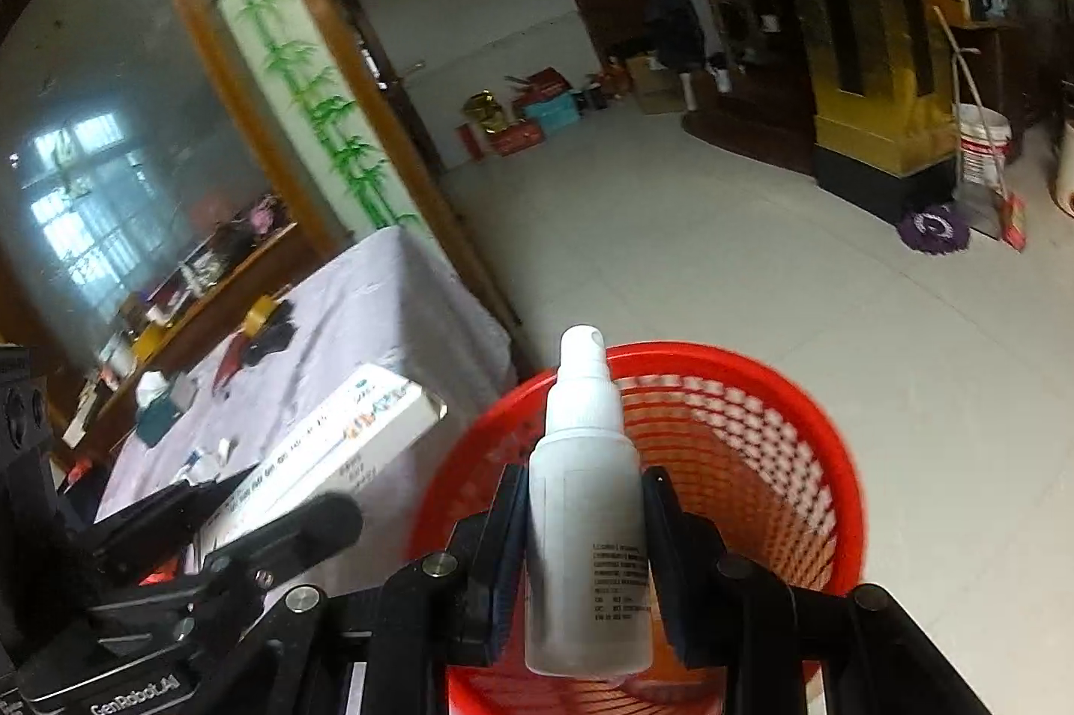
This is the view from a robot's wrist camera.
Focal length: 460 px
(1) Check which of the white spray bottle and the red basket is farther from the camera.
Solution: red basket
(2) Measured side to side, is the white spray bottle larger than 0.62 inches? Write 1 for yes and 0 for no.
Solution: 1
